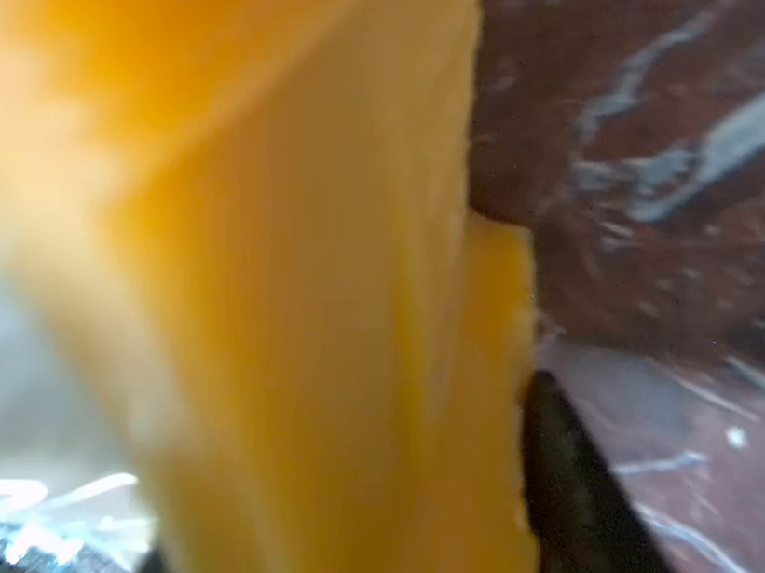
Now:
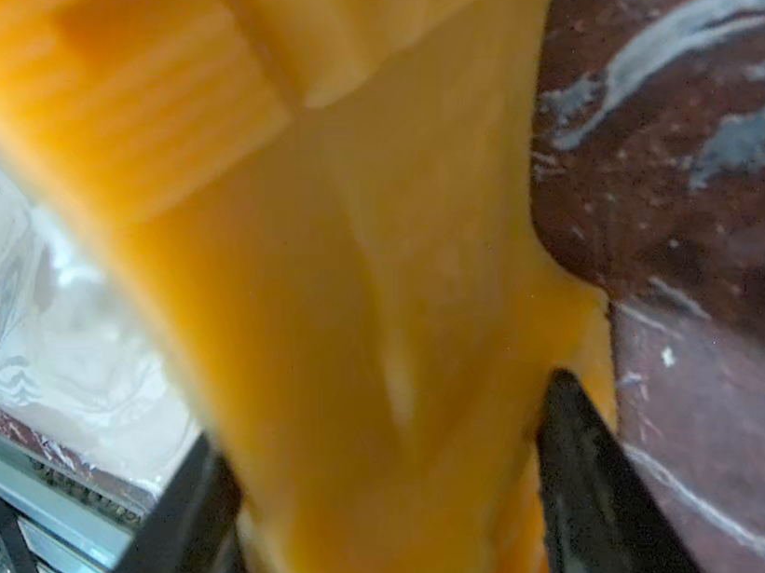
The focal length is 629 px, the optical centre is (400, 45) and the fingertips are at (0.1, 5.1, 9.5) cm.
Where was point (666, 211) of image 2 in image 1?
[756, 291]
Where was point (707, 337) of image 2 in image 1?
out of view
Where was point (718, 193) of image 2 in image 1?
out of view
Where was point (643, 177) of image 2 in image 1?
[734, 254]
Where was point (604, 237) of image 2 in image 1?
[678, 313]
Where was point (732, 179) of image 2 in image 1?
out of view
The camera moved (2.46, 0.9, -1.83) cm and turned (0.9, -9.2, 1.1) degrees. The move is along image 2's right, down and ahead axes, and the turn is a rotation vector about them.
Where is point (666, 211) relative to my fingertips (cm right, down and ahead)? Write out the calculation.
Same point in image 1: (756, 291)
Lens distortion: small
Corrected for the turn = (756, 291) rotated by (-0.9, 9.2, -1.1) degrees = (913, 323)
Parallax in x = 913 - 666 = 247 px
Pixels from centre = 913 - 400 = 513 px
Depth = (focal length * move right - pixels from centre * move ahead) / parallax = (629 * 2.46 - 513 * (-1.83)) / 247 = (1547.34 - (-938.79)) / 247 = 2486.13 / 247 = 10.1 cm
Right of the camera ≈ 4.3 cm
Down from the camera ≈ 2.5 cm
Offset = (right, down, depth) - fingertips = (4.3, 2.5, 10.1) - (0.1, 5.1, 9.5) = (4.2, -2.6, 0.6) cm
Between the fingers? no
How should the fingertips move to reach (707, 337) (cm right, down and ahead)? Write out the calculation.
Same point in image 1: out of view, so can't triangulate
Depth by eye ≈ 10.4 cm
Right of the camera ≈ 5.1 cm
Down from the camera ≈ 4.5 cm
Offset = (right, down, depth) - fingertips = (5.1, 4.5, 10.4) - (0.1, 5.1, 9.5) = (5.0, -0.6, 0.9) cm
Between the fingers? no
